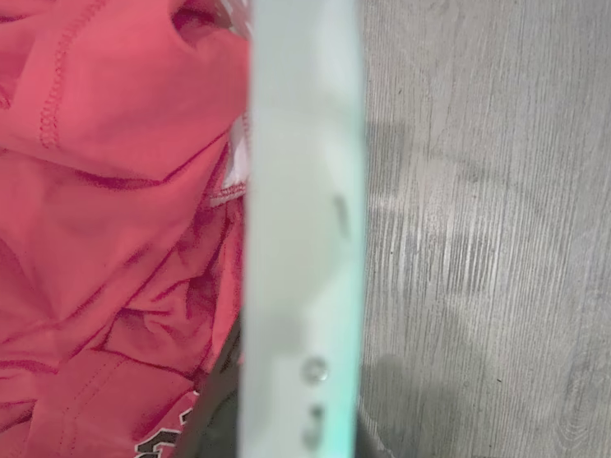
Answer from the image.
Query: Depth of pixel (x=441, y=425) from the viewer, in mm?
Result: Roughly 349 millimetres
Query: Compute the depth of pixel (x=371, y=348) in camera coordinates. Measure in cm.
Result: Roughly 34.7 centimetres
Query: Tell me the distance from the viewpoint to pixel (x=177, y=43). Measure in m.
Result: Roughly 0.116 metres
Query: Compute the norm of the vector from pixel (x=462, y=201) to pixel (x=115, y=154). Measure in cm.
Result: Roughly 28.4 centimetres
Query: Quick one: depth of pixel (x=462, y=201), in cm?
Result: Roughly 33.9 centimetres
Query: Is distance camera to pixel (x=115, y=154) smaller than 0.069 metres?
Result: No
